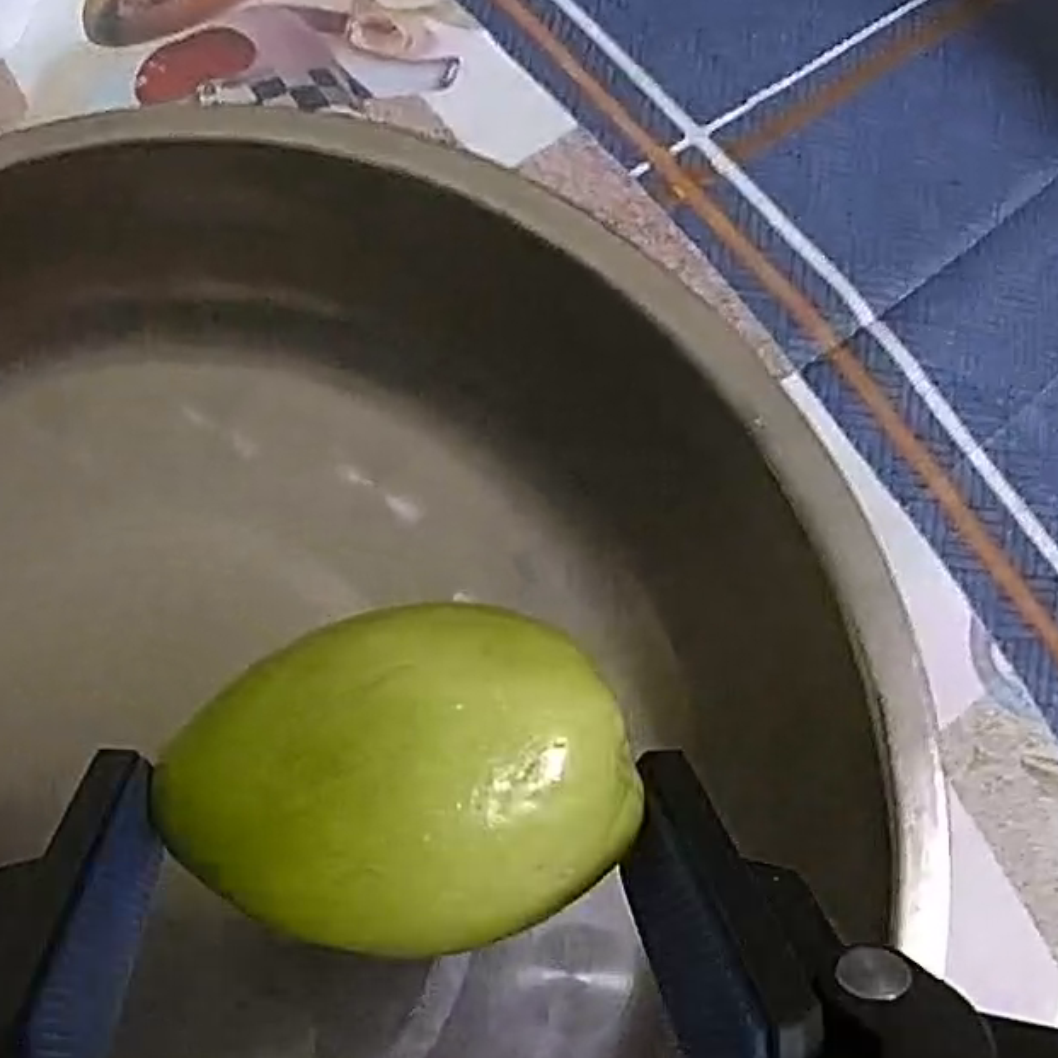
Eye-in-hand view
**How far from the camera would you say the green fruit at pixel (418,777) is?**
9.4 cm.

**From this photo, how wide is the green fruit at pixel (418,777)?**
It measures about 3.5 cm.

